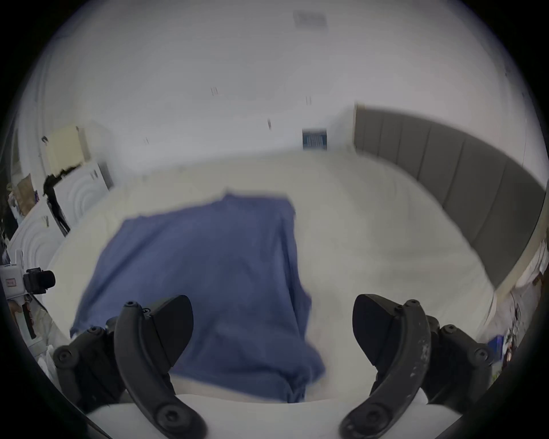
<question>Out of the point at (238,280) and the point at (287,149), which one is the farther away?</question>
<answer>the point at (287,149)</answer>
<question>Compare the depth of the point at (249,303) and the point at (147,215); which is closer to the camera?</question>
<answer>the point at (249,303)</answer>
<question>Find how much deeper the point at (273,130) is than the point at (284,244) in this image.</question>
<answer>64.9 cm</answer>
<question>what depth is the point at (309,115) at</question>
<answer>94.1 cm</answer>
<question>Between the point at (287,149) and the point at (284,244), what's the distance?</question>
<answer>92.0 cm</answer>
